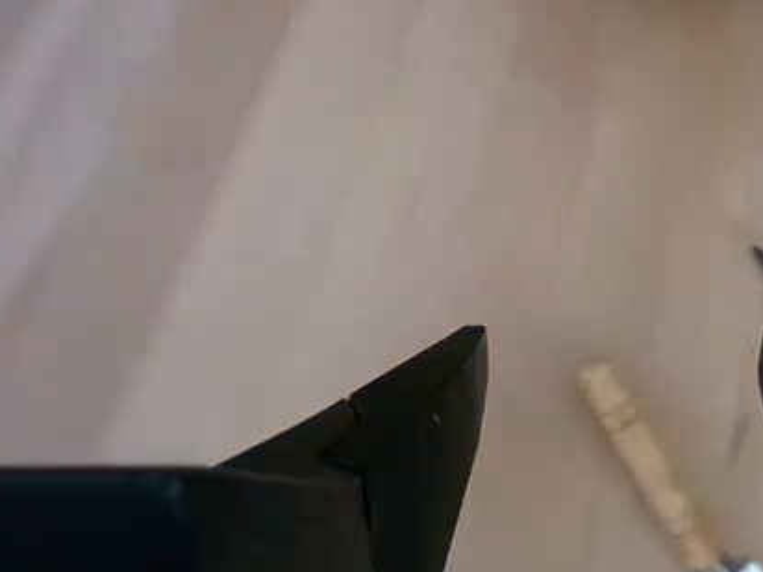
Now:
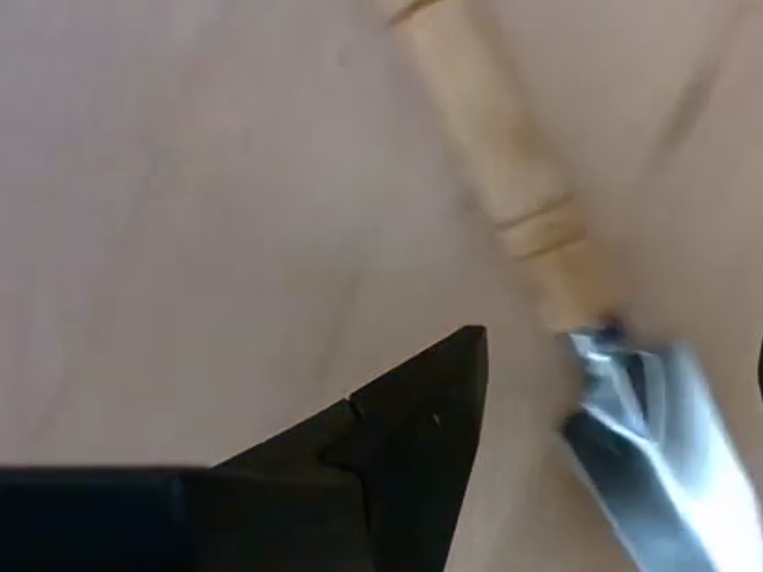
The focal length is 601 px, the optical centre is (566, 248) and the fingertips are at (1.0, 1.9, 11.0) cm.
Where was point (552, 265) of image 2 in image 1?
[694, 539]
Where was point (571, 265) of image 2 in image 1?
[701, 531]
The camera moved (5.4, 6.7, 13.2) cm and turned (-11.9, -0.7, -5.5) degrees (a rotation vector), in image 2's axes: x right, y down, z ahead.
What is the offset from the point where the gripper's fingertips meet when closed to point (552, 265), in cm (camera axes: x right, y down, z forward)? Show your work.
In image 1: (694, 539)
Lens distortion: small
With the camera's turn undone = (694, 539) rotated by (11.9, 0.7, 5.5) degrees = (671, 408)
Shift in y = 408 - 265 = 143 px
Pixels from centre = 408 - 248 = 160 px
Depth = (focal length × move down - pixels from centre × move ahead) / shift = (601 × 6.7 - 160 × 13.2) / 143 = (4026.7 - 2112) / 143 = 1914.7 / 143 = 13.4 cm
Right of the camera = (x - centre x) × depth / focal length = (552 - 566) × 13.4 / 601 = -0.3 cm
Down from the camera = (y - centre y) × depth / focal length = (265 - 248) × 13.4 / 601 = 0.4 cm
From the fingertips = (right, down, depth) - fingertips = (-0.3, 0.4, 13.4) - (1.0, 1.9, 11.0) = (-1.3, -1.5, 2.4) cm
Would the fingertips close on that exact spot? no
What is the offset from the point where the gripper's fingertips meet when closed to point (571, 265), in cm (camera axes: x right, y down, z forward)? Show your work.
In image 1: (701, 531)
Lens distortion: small
With the camera's turn undone = (701, 531) rotated by (11.9, 0.7, 5.5) degrees = (679, 402)
Shift in y = 402 - 265 = 137 px
Pixels from centre = 402 - 248 = 154 px
Depth = (focal length × move down - pixels from centre × move ahead) / shift = (601 × 6.7 - 154 × 13.2) / 137 = (4026.7 - 2032.8) / 137 = 1993.9 / 137 = 14.6 cm
Right of the camera = (x - centre x) × depth / focal length = (571 - 566) × 14.6 / 601 = 0.1 cm
Down from the camera = (y - centre y) × depth / focal length = (265 - 248) × 14.6 / 601 = 0.4 cm
From the fingertips = (right, down, depth) - fingertips = (0.1, 0.4, 14.6) - (1.0, 1.9, 11.0) = (-0.9, -1.5, 3.6) cm
Would the fingertips close on that exact spot? no
